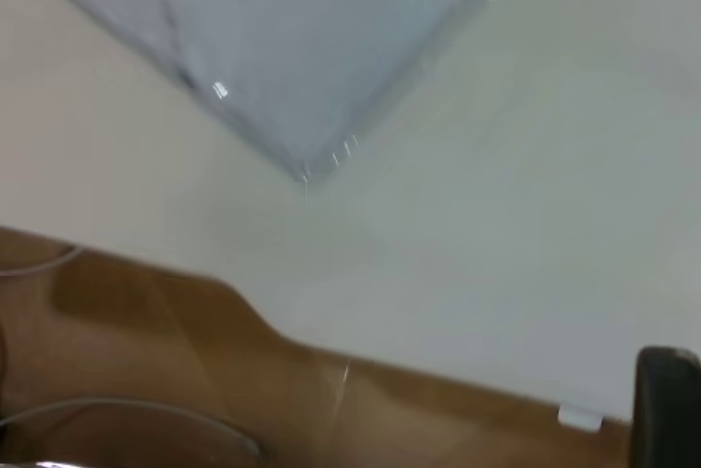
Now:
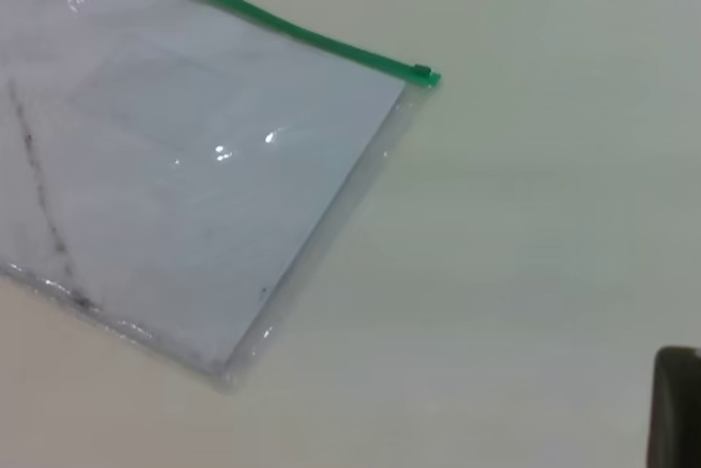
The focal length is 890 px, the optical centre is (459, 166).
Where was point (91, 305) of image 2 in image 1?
[195, 84]
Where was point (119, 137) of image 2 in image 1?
out of view
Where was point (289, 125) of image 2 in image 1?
out of view
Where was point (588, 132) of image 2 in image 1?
[699, 8]
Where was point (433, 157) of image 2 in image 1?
[537, 3]
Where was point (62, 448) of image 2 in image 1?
[159, 210]
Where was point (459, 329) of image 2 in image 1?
[528, 181]
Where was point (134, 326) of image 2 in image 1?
[232, 112]
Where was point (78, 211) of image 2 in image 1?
out of view
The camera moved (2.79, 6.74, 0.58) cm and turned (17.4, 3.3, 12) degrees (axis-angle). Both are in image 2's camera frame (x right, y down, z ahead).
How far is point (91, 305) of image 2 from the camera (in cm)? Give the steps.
Same point in image 1: (195, 84)
Lens distortion: small
Without the rotation = (195, 84) rotated by (-17.4, -3.3, -12) degrees = (147, 423)
Parallax in y = 423 - 305 = 118 px
Pixels from centre = 423 - 166 = 257 px
Depth = (focal length * move down - pixels from centre * move ahead) / parallax = (890 * 6.74 - 257 * 0.58) / 118 = (5998.6 - 149.06) / 118 = 5849.54 / 118 = 49.6 cm
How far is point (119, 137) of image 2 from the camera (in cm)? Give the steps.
Same point in image 1: out of view, so can't triangulate
Estimated depth ~ 54.9 cm
